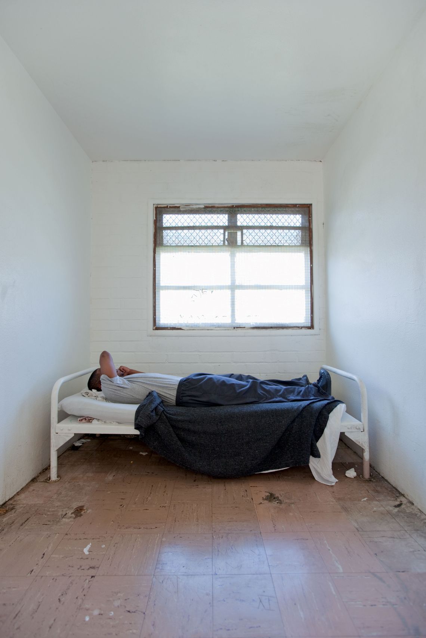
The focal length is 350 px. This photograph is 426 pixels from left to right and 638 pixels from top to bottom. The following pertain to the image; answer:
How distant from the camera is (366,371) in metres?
2.66

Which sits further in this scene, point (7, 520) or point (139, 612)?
point (7, 520)

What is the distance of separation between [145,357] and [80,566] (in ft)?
6.78

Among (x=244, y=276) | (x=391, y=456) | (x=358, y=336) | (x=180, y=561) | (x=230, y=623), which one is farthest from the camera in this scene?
(x=244, y=276)

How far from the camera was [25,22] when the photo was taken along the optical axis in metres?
1.93

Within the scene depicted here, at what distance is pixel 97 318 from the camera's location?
3.52m

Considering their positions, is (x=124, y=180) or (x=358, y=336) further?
(x=124, y=180)

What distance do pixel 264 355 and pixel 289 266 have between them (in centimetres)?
94

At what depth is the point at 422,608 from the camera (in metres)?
1.32

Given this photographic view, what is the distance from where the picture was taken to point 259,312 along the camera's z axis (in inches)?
139

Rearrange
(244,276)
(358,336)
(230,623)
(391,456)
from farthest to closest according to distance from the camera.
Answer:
(244,276), (358,336), (391,456), (230,623)

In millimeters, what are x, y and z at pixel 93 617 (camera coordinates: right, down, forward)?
(-448, 1120, 1306)

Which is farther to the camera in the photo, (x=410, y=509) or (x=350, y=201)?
(x=350, y=201)

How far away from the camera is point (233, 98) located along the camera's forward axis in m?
2.57

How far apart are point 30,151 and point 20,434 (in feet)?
6.31

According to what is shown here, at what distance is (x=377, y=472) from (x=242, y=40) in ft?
9.65

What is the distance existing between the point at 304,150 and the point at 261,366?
2.15m

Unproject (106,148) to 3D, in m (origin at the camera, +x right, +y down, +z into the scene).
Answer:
(-1.02, -1.63, 3.33)

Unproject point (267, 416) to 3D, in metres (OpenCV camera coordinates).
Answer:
(0.37, 0.66, 2.35)

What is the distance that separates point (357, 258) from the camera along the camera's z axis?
2.79 m

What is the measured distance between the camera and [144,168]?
140 inches

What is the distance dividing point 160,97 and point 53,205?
115 cm

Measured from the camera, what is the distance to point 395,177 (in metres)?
2.23
